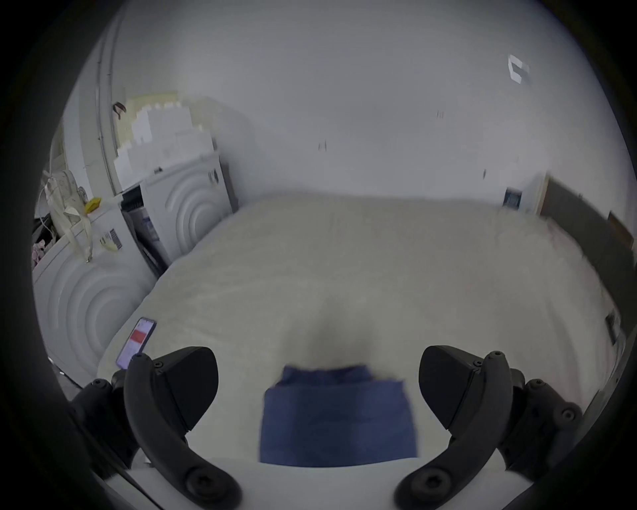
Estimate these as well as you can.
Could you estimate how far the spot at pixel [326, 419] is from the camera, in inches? Approximately 7 in.
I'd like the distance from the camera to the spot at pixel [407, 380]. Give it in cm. Roughly 26 cm.
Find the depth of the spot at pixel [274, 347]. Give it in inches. Roughly 13 in from the viewpoint.
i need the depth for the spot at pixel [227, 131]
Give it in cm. I'd say 92 cm.
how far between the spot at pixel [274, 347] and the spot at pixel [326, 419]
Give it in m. About 0.18 m, straight-line.
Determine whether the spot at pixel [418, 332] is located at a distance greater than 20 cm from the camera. yes
